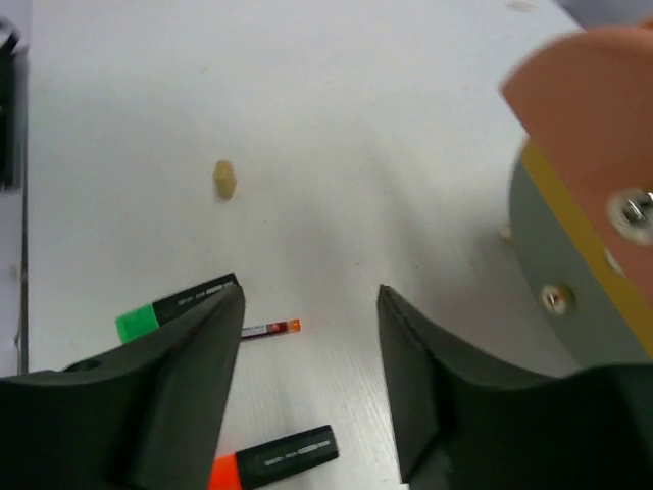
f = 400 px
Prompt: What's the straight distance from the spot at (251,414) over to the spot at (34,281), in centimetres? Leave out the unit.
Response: 23.8

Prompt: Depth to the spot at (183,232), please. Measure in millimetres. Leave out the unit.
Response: 386

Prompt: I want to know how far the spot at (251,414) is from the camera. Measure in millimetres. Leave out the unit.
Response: 311

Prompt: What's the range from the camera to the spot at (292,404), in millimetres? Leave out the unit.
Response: 315

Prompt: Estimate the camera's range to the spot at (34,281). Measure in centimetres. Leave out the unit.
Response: 36.2

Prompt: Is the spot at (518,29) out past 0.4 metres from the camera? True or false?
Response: True.

